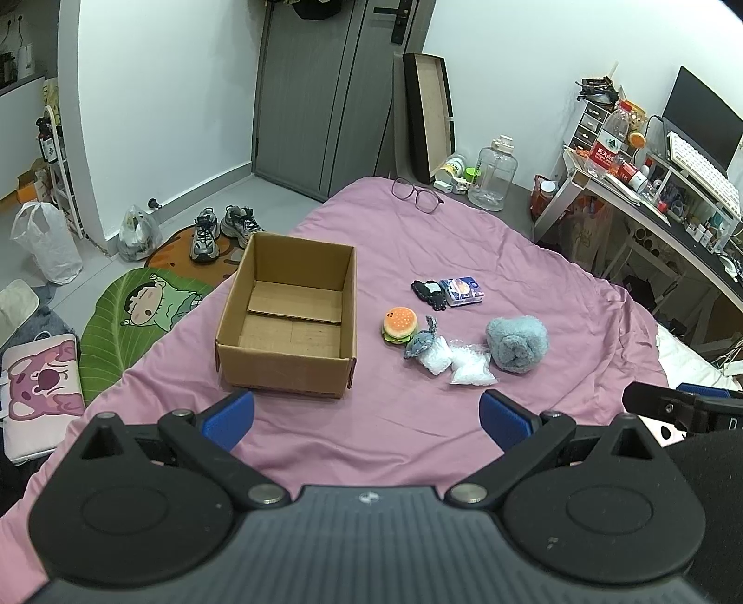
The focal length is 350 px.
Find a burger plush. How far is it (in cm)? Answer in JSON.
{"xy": [400, 321], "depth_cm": 51.2}
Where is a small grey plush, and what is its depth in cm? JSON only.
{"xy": [421, 340], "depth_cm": 47.7}
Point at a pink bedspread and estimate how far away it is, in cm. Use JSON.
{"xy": [403, 426], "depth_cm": 42.4}
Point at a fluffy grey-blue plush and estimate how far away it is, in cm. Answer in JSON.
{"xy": [517, 343], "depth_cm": 46.0}
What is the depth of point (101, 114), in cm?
78.6
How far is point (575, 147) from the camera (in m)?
0.880
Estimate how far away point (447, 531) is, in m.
0.049
